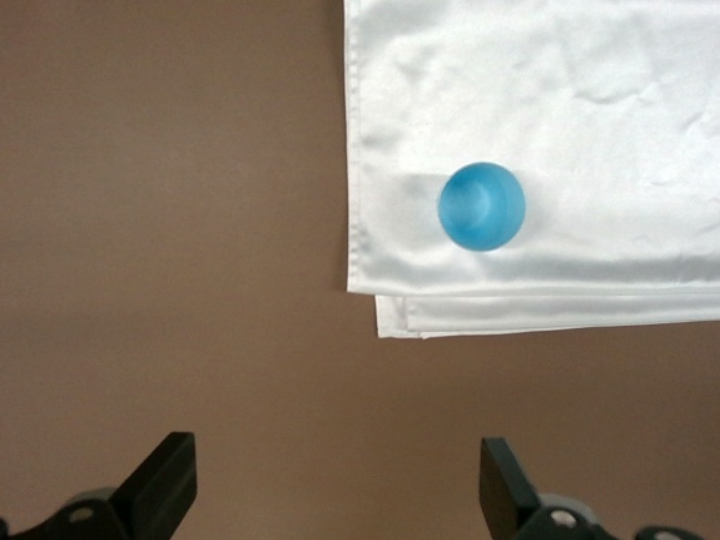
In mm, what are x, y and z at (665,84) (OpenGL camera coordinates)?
(300, 182, -469)

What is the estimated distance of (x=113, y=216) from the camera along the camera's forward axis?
504mm

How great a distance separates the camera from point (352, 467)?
0.538m

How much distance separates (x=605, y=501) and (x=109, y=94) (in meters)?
0.688

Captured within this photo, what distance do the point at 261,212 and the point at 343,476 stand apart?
0.999 ft

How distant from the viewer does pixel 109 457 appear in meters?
0.542

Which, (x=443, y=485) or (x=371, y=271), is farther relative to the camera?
(x=443, y=485)

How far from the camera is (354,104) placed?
478 mm

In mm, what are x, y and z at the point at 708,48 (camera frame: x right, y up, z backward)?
(337, 215, -462)

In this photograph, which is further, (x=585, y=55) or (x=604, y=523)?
(x=604, y=523)

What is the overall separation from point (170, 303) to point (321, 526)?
303mm

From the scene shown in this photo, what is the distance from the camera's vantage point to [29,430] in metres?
0.538

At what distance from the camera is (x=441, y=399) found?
0.524m

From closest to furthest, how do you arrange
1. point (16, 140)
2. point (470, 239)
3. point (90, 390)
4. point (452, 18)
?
point (470, 239) < point (452, 18) < point (16, 140) < point (90, 390)

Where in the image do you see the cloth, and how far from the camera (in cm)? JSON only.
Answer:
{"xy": [566, 120], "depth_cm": 47.6}

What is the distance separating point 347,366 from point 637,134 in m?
0.379

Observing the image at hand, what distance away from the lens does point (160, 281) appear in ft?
1.682

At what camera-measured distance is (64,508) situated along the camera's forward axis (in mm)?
107
